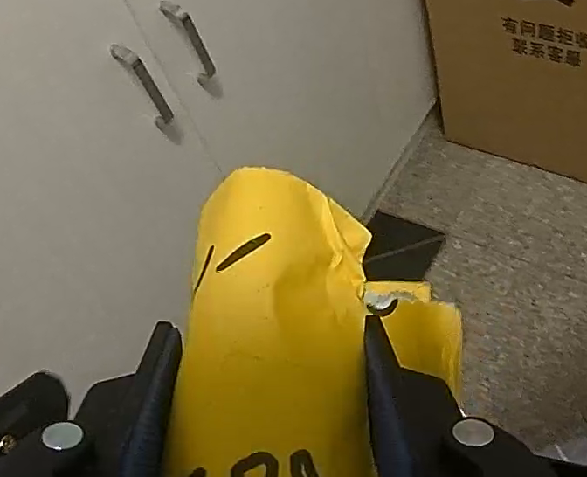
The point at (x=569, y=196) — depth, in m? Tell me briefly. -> The point at (x=569, y=196) has a depth from the camera of 0.951 m.
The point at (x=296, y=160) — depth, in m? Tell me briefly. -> The point at (x=296, y=160) has a depth from the camera of 0.748 m.
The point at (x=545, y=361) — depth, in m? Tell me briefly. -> The point at (x=545, y=361) has a depth from the camera of 0.796 m.
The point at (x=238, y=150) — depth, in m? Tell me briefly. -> The point at (x=238, y=150) has a depth from the camera of 0.644 m.
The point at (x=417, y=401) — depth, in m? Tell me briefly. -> The point at (x=417, y=401) has a depth from the camera of 0.090 m.
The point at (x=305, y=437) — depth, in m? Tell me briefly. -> The point at (x=305, y=437) has a depth from the camera of 0.094 m.
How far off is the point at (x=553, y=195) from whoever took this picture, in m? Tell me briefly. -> Measured from the camera, the point at (x=553, y=195) is 0.961 m away.
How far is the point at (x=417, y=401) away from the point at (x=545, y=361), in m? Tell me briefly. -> Straight-line distance, the point at (x=417, y=401) to the point at (x=545, y=361): 0.825 m.
